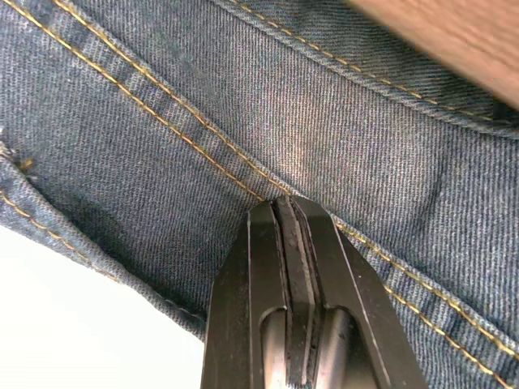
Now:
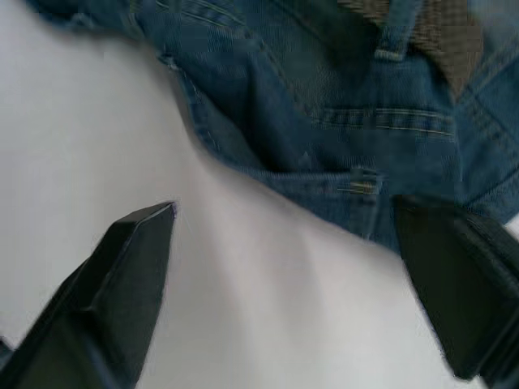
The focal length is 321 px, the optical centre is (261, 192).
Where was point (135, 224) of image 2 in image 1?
on the gripper
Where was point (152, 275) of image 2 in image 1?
on the gripper
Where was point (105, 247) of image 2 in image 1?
on the gripper
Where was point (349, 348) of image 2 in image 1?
out of view
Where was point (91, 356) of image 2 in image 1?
on the gripper
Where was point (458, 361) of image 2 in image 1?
on the gripper
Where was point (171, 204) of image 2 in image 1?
on the gripper
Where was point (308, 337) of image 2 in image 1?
out of view
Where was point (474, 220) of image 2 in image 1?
on the gripper
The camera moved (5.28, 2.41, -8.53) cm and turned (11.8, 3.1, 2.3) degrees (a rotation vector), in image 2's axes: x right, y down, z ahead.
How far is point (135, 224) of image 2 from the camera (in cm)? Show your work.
Match in image 1: it moves with the camera, so can't triangulate
Estimated depth ≈ 7.4 cm
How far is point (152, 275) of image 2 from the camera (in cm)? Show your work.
Match in image 1: it moves with the camera, so can't triangulate
Estimated depth ≈ 8.1 cm
